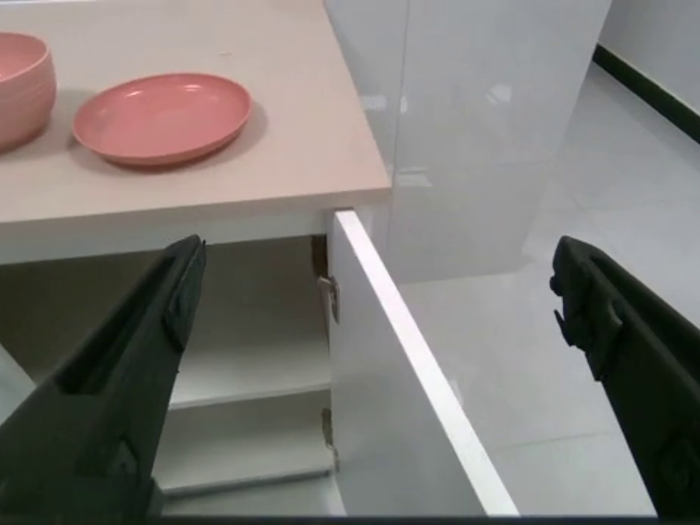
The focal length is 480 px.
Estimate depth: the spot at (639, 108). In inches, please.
Approx. 75.1 in
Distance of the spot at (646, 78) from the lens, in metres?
Approx. 1.957 m
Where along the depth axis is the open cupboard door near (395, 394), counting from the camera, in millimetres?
Approx. 356 mm
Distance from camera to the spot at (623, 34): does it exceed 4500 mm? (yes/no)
No
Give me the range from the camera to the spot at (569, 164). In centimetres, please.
Approx. 169.1 cm
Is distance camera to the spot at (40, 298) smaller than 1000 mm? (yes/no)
Yes
